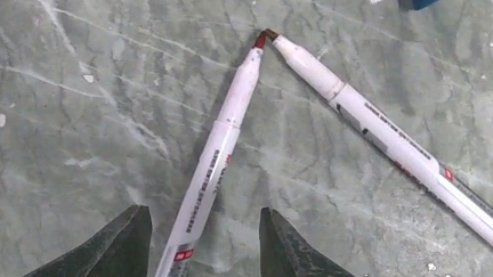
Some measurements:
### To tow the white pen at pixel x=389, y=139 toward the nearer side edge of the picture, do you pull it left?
no

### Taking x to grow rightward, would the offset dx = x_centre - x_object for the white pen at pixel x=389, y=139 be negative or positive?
negative

